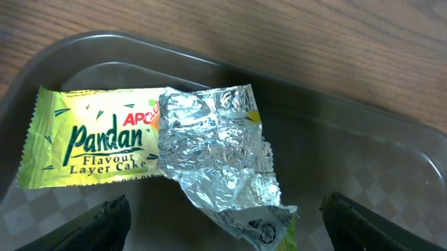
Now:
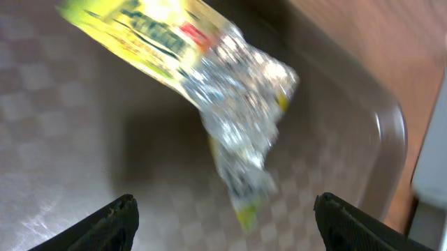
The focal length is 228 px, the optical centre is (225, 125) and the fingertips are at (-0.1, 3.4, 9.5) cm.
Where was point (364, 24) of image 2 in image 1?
[366, 64]
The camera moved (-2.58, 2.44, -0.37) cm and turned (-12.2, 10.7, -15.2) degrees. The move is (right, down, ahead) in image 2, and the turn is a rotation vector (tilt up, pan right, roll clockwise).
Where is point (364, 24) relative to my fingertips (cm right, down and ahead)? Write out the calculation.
In image 1: (366, 64)
Lens distortion: small
With the camera's turn undone = (366, 64) rotated by (12.2, -10.7, 15.2) degrees = (336, 51)
Parallax in x = 336 - 364 = -28 px
Pixels from centre = 336 - 225 = 111 px
Depth = (focal length · move right - pixels from centre · move ahead) / parallax = (228 · (-2.58) - 111 · (-0.37)) / (-28) = (-588.24 - (-41.07)) / (-28) = -547.17 / (-28) = 19.5 cm
Right of the camera ≈ 12.1 cm
Down from the camera ≈ -8.8 cm
From the fingertips = (right, down, depth) - fingertips = (12.1, -8.8, 19.5) - (-0.1, 3.4, 9.5) = (12.2, -12.2, 10.0) cm
Between the fingers? no
